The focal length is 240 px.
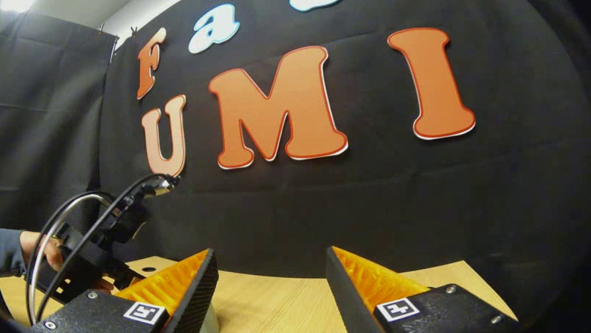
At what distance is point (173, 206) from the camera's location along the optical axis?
738 millimetres

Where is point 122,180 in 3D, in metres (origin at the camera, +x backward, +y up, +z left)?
(-0.849, -0.089, 0.767)

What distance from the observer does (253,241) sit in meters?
0.626

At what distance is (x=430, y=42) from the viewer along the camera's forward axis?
408 millimetres

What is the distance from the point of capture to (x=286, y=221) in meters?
0.586

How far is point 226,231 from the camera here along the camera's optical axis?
65.6 centimetres

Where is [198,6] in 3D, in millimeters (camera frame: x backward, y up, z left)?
(-700, 753, 381)

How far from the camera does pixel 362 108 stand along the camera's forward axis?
0.490 m

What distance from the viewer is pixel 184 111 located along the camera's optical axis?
0.702 metres

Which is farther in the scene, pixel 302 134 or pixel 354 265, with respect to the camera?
pixel 302 134

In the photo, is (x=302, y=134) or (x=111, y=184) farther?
(x=111, y=184)

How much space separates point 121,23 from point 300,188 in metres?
2.247

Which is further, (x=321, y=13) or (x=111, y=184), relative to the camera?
(x=111, y=184)

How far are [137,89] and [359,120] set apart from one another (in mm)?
956

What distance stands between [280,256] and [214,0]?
1056mm

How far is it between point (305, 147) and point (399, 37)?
15.07 inches

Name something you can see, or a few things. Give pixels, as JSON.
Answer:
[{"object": "cup", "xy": [209, 323]}]

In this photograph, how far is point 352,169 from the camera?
0.512 metres
